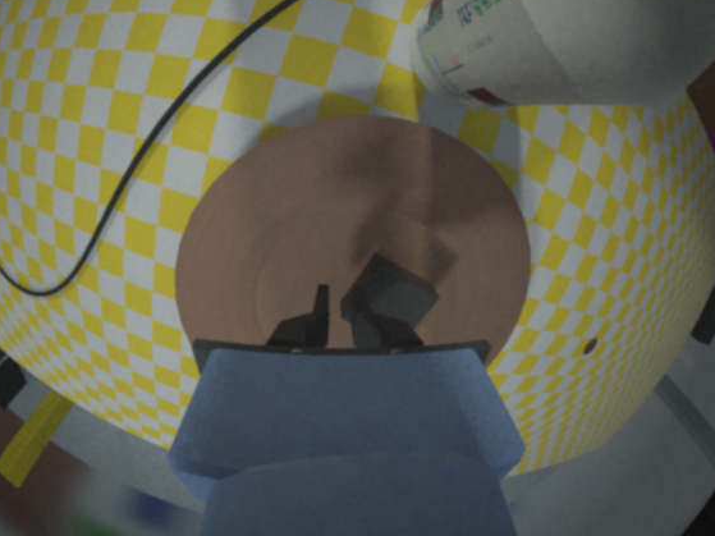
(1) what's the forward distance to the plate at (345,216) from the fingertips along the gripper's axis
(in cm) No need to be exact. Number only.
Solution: 2
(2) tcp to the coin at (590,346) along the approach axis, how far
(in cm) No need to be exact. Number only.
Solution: 2
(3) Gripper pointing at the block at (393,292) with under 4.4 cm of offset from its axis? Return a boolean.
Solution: true
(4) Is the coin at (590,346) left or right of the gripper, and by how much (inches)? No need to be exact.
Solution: 10 right
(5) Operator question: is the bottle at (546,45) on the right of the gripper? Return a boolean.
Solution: true
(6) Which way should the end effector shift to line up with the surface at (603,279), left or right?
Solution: right
